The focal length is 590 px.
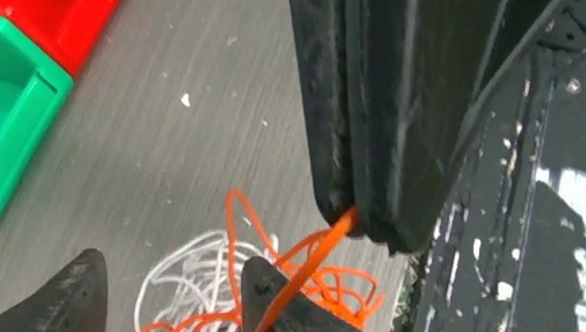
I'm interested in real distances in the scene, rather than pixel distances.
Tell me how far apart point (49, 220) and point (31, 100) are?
85mm

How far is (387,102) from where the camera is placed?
7.9 cm

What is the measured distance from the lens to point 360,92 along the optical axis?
0.081m

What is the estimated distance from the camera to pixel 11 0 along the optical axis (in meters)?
0.454

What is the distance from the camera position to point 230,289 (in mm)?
396

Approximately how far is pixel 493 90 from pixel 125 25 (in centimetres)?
41.7

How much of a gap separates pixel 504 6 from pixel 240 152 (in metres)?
0.348

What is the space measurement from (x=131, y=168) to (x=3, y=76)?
12.3 cm

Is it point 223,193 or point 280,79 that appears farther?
point 280,79

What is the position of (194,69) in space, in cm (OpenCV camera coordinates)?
(-7.9, -7.6, 46.0)

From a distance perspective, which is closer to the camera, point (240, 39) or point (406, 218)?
point (406, 218)

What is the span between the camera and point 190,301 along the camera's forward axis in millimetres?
388

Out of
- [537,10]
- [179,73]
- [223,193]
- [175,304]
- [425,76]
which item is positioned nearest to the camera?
[425,76]

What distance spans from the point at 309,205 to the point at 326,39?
0.355m

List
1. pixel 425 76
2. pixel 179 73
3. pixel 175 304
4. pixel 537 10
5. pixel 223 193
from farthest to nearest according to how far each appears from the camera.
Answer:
1. pixel 179 73
2. pixel 223 193
3. pixel 175 304
4. pixel 537 10
5. pixel 425 76

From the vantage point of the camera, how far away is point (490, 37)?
0.315ft

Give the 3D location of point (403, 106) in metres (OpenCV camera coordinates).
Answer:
(0.013, -0.007, 0.078)

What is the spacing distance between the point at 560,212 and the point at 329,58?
422mm

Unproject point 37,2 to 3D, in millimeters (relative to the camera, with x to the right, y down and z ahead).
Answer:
(-210, -136, 457)

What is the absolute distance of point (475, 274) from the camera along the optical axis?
433 mm

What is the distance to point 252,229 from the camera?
1.371 feet

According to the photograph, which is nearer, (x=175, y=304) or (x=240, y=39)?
(x=175, y=304)

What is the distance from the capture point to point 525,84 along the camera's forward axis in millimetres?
501
